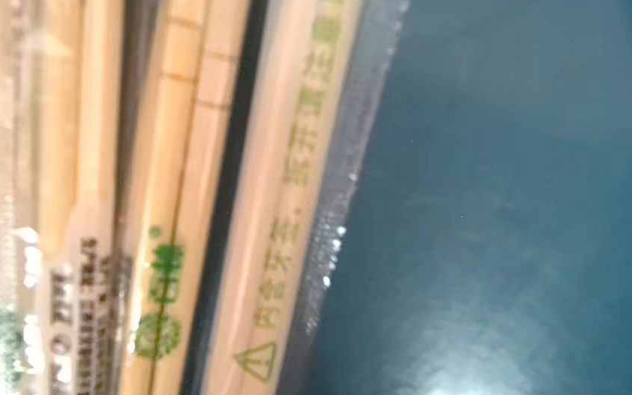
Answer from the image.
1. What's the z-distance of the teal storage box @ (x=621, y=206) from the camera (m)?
Depth: 0.082 m.
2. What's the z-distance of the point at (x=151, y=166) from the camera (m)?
Depth: 0.066 m.
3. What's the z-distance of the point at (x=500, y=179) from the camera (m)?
Depth: 0.080 m.
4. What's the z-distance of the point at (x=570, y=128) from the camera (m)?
Depth: 0.079 m.
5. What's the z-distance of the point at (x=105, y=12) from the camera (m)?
Depth: 0.062 m.
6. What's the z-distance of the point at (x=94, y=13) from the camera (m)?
Depth: 0.062 m.
